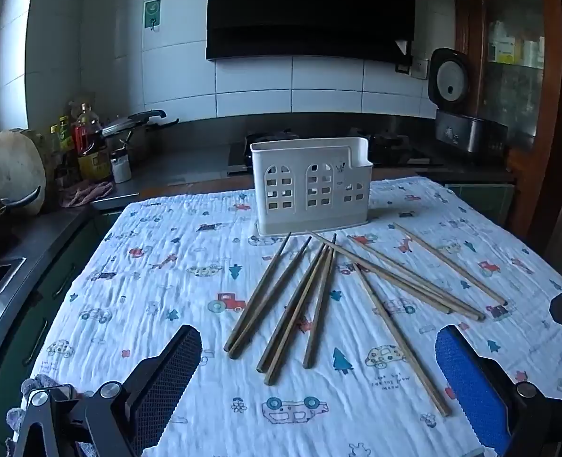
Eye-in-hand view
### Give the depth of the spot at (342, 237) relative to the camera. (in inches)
18.1 inches.

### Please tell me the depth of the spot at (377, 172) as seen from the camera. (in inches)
31.1 inches.

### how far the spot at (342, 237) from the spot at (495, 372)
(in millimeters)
400 millimeters.

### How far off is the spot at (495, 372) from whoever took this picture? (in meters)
0.063 meters.

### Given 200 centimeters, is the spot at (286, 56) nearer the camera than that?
Yes.

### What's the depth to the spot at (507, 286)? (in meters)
0.316 meters.

